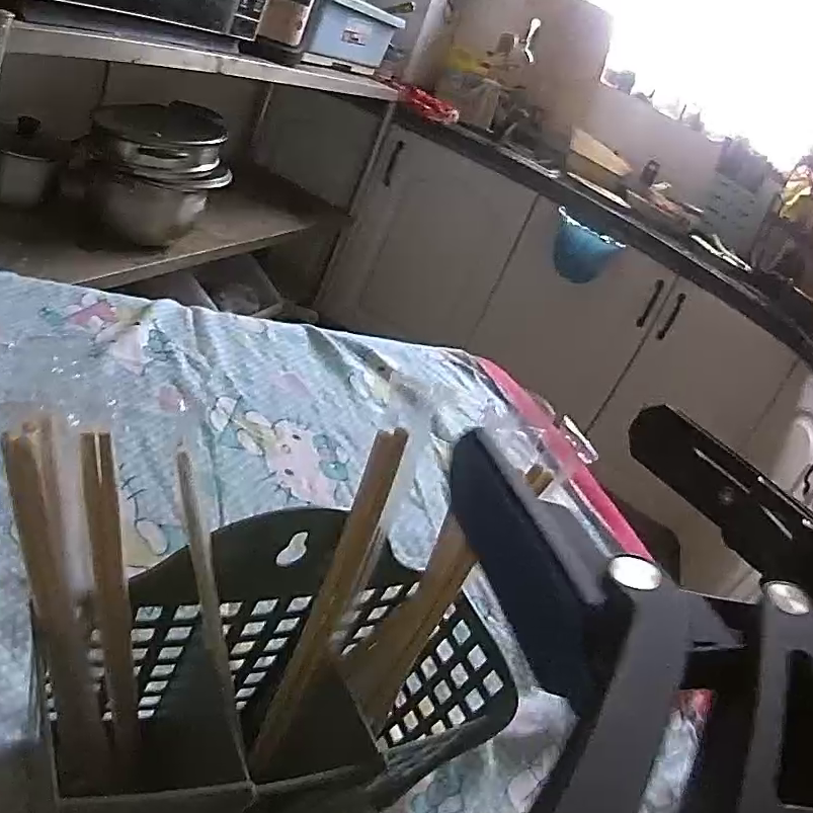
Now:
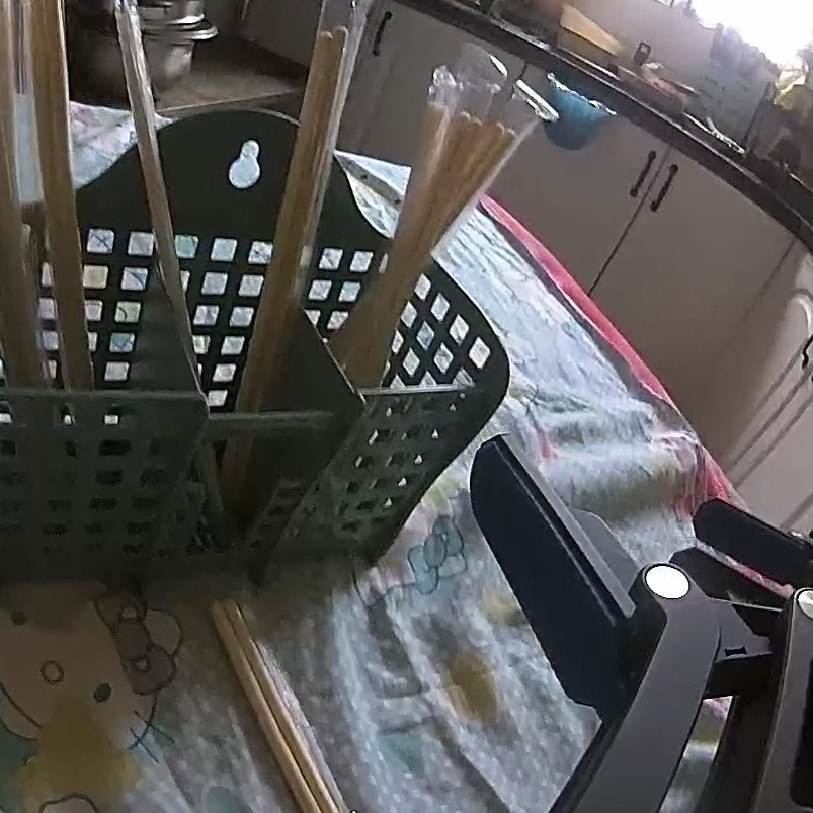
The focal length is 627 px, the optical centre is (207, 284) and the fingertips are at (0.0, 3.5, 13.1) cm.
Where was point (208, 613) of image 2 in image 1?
out of view
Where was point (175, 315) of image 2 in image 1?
[219, 683]
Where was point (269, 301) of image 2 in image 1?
[306, 645]
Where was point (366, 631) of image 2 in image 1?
out of view
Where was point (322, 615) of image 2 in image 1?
out of view
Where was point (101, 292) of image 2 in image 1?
[147, 642]
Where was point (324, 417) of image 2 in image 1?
[346, 771]
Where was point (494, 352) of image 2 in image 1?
[506, 685]
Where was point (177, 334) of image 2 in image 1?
[221, 705]
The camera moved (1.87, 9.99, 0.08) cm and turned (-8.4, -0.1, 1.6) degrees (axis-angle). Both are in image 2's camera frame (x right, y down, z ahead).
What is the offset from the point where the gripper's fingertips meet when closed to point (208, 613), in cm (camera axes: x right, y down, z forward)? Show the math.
Match in image 1: out of view, so can't triangulate
Depth by eye ≈ 21.6 cm
Right of the camera ≈ 0.0 cm
Down from the camera ≈ 12.6 cm
From the fingertips = (right, down, depth) - fingertips = (0.0, 12.6, 21.6) - (0.0, 3.5, 13.1) = (0.0, 9.1, 8.5) cm
Between the fingers? no
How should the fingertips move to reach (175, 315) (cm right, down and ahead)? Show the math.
Match in image 1: (219, 683)
Lens distortion: too large to triangulate
Depth by eye ≈ 19.8 cm
Right of the camera = (x - centre x) × depth / focal length = (175 - 207) × 19.8 / 627 = -1.0 cm
Down from the camera = (y - centre y) × depth / focal length = (315 - 284) × 19.8 / 627 = 1.0 cm
From the fingertips = (right, down, depth) - fingertips = (-1.0, 1.0, 19.8) - (0.0, 3.5, 13.1) = (-1.0, -2.5, 6.7) cm
Between the fingers? no
